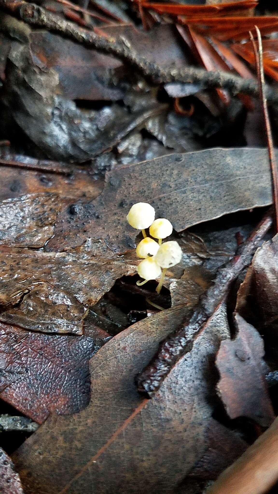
Question: For my lab report, what is the width of the small white mushroom at pixel (x=167, y=258)?
Answer: 0.007 metres

Question: Measure the fallen twig at pixel (x=199, y=313) to the mushroom cluster at pixel (x=152, y=247), straight line.
Answer: 0.025 metres

Question: Next: overall length of the mushroom cluster.
Answer: 0.028 metres

